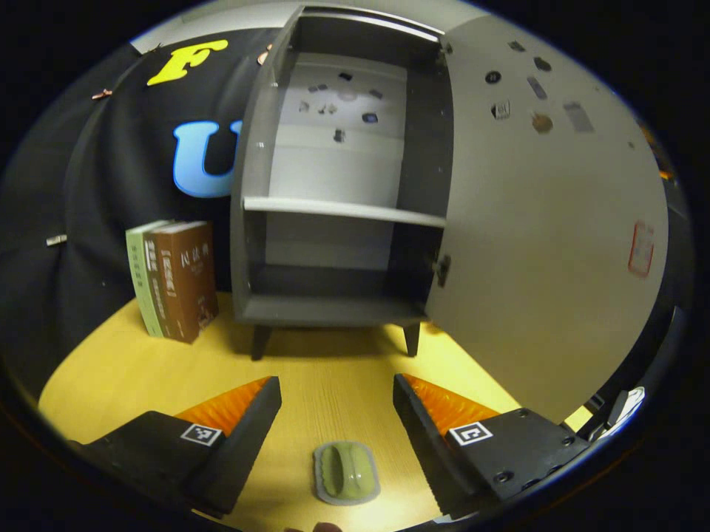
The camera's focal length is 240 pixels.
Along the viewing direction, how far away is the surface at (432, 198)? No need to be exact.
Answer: 46 cm
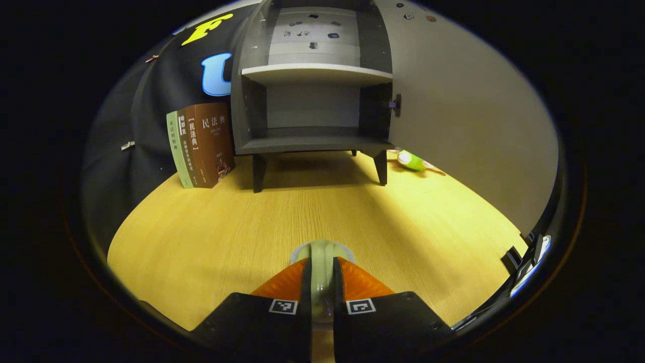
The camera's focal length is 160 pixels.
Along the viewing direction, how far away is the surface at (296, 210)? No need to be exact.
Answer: 32 cm
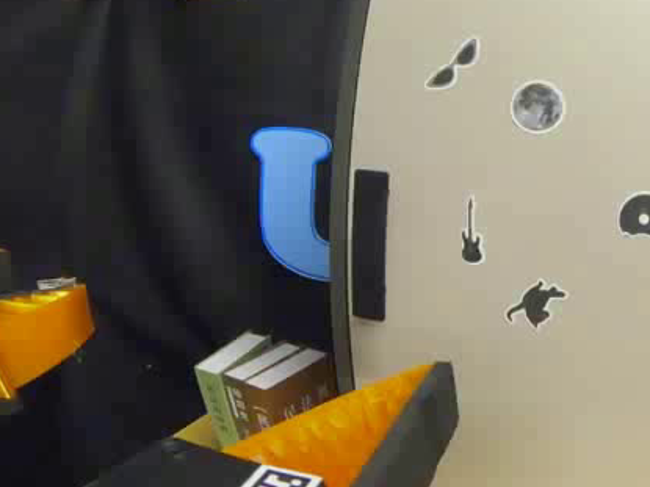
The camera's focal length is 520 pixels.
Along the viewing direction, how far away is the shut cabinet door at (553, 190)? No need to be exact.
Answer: 36 cm
